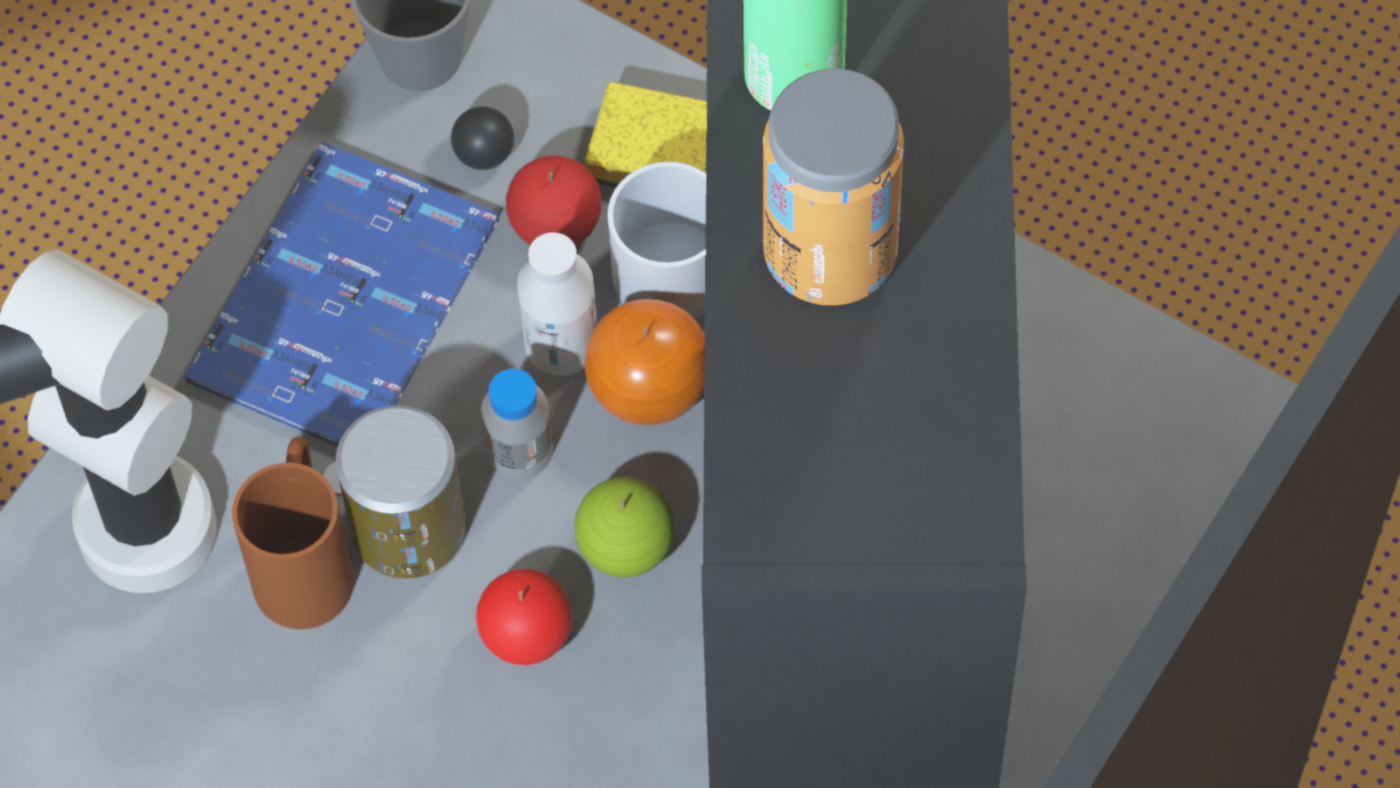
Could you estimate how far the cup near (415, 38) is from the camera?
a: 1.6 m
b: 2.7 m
b: 2.7 m

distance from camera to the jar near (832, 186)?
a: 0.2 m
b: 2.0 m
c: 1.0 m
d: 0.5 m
b: 2.0 m

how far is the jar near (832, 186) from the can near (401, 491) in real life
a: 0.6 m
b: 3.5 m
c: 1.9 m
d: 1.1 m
a: 0.6 m

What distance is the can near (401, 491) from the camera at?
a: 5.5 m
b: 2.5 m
b: 2.5 m

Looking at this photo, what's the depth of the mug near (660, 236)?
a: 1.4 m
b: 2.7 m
b: 2.7 m

